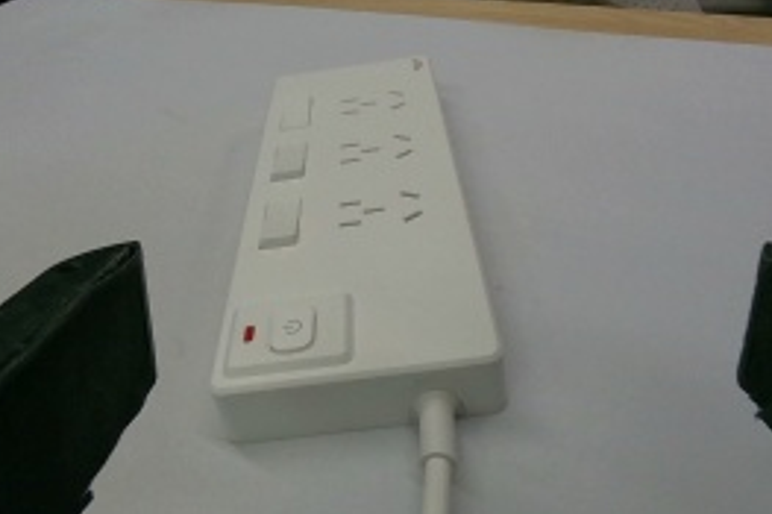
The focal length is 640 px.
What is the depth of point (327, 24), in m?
0.475
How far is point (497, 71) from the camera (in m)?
0.375
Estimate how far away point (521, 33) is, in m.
0.415
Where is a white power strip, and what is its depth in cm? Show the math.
Pixel: (359, 259)
Edge pixels: (235, 262), (471, 232)
Size in pixels = sqrt((471 - 235)**2 + (262 - 232)**2) = 238 px
Actual size ~ 8.4 cm
Distance = focal length * actual size / size in pixels = 640 * 8.4 / 238 = 22.6 cm
